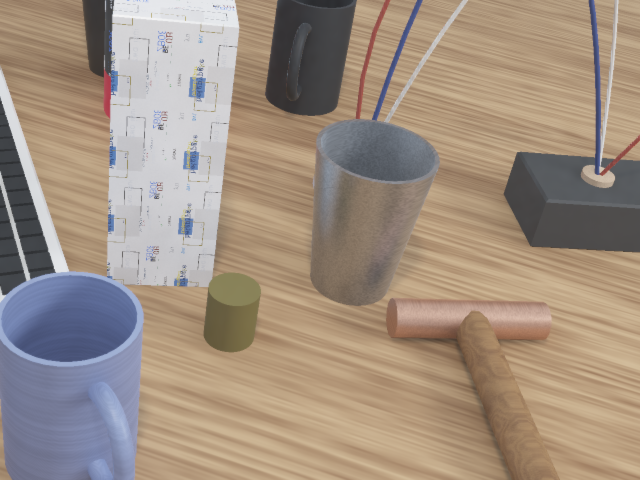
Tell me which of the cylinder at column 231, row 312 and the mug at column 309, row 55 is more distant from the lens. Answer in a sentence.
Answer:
Given the cylinder at column 231, row 312 and the mug at column 309, row 55, the farther one from the lens is the mug.
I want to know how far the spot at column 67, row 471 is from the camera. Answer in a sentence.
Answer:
As far as I can tell, the spot at column 67, row 471 is 44.6 cm from the camera.
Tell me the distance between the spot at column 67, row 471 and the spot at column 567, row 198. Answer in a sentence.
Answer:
Measured point to point, the spot at column 67, row 471 and the spot at column 567, row 198 are 43.7 cm apart.
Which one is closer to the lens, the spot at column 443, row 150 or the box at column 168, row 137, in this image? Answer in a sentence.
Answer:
Measured from the camera, the closer of the spot at column 443, row 150 and the box at column 168, row 137 is the box at column 168, row 137.
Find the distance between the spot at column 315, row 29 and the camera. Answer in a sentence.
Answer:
In this image, the depth of the spot at column 315, row 29 is roughly 79.7 cm.
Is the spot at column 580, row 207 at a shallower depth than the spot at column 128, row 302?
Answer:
no
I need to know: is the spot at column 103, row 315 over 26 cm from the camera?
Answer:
yes
